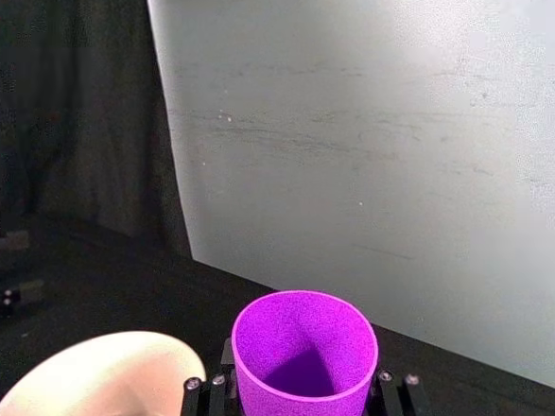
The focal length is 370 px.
> How far off is the upright purple cup located at <303, 366> from whoever took this picture? Answer in cm.
~16.2 cm
> How far are the point at <551, 185> and the upright purple cup located at <303, 366> from each other? Answer in cm.
~56.9 cm
> What's the z-distance of the black table located at <113, 289> from the camera? Answer in cm.
~51.0 cm
> What's the depth to the point at <151, 320>? Answer in cm.
~45.2 cm
